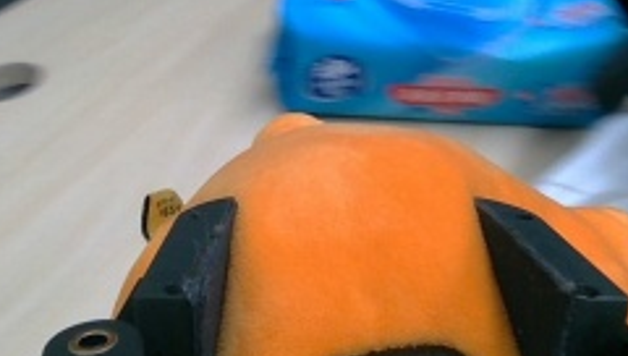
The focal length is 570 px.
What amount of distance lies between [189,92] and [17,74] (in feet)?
0.418

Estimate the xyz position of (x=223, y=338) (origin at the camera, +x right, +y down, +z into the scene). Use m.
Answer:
(-0.013, 0.023, 0.080)

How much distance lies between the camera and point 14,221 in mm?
290

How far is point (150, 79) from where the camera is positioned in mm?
383

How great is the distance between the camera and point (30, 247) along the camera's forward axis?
27.7 centimetres

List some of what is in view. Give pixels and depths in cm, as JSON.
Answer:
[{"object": "orange plush toy", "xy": [365, 218], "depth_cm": 8.9}]

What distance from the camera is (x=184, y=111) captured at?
356mm

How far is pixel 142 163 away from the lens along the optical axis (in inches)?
12.65

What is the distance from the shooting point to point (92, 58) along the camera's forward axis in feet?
1.327

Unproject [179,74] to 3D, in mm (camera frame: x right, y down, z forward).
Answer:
(-92, -70, 387)

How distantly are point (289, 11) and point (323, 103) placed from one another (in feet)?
0.180

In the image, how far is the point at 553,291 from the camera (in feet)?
0.240

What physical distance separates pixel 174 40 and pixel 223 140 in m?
0.126

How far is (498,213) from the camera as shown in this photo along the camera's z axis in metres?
0.092

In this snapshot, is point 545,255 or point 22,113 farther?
point 22,113

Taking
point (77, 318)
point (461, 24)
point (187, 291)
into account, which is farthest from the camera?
point (461, 24)

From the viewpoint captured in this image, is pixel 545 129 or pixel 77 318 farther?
pixel 545 129
